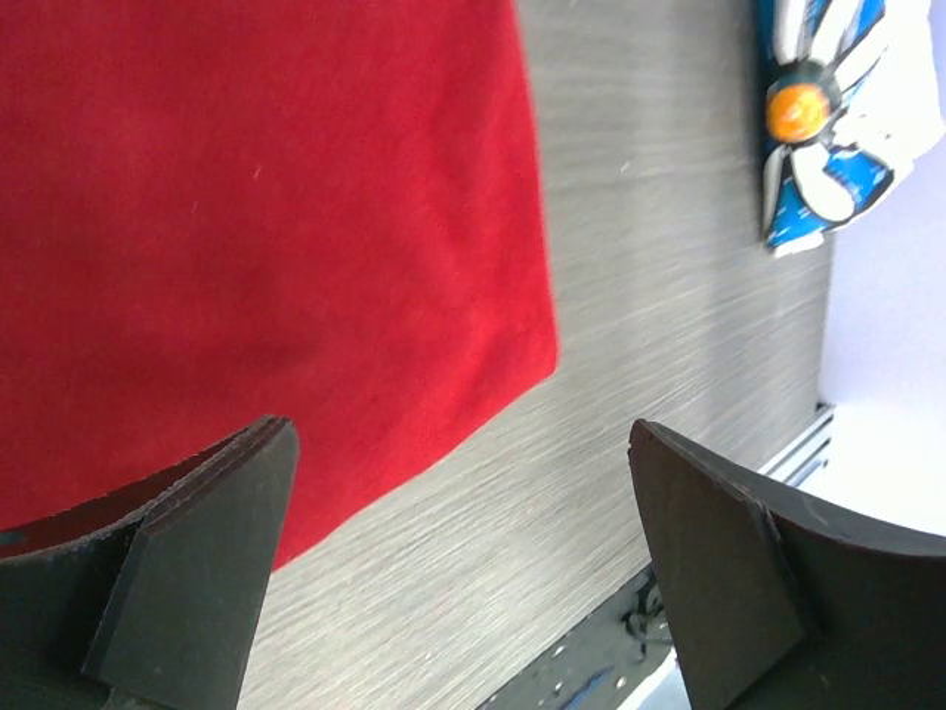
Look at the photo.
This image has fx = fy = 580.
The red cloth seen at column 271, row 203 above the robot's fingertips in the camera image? yes
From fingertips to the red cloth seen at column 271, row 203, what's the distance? 9.1 cm
